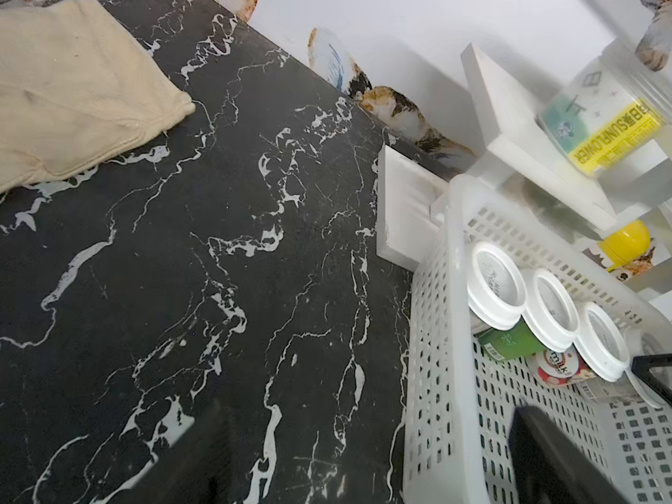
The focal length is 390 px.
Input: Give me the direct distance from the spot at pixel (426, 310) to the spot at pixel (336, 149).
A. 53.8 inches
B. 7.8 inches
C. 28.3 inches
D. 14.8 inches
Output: B
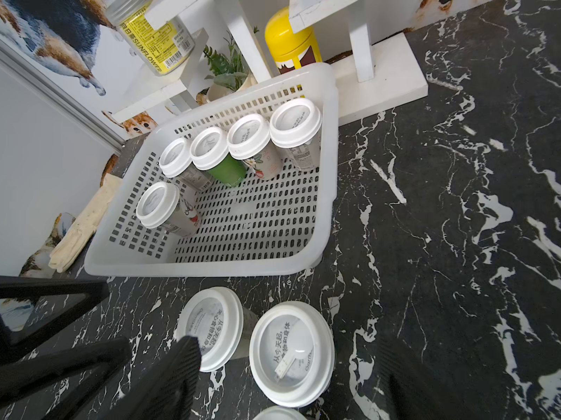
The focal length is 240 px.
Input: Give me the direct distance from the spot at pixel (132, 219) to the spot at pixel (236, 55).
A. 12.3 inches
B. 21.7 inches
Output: A
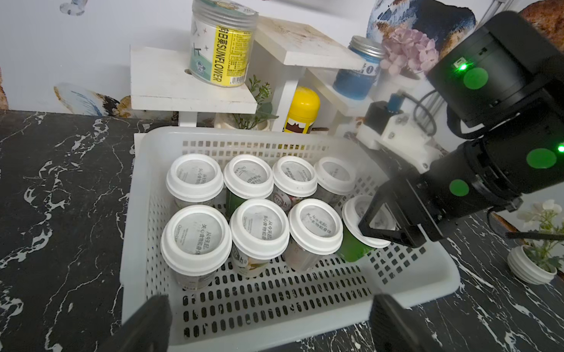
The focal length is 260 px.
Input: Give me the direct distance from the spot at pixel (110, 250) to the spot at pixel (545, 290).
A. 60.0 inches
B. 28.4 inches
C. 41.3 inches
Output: B
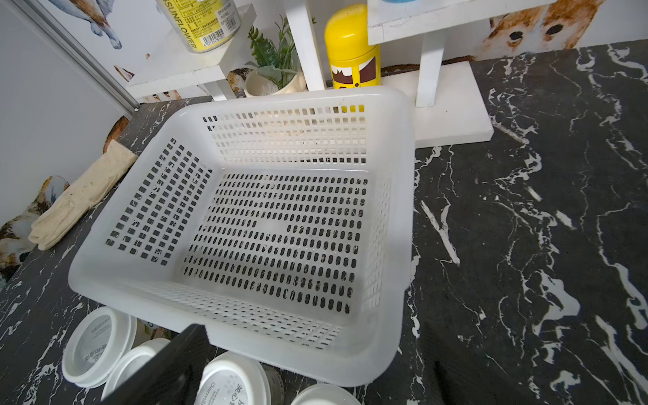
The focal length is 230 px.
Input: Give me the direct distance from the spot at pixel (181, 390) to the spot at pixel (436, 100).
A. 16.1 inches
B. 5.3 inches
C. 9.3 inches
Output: A
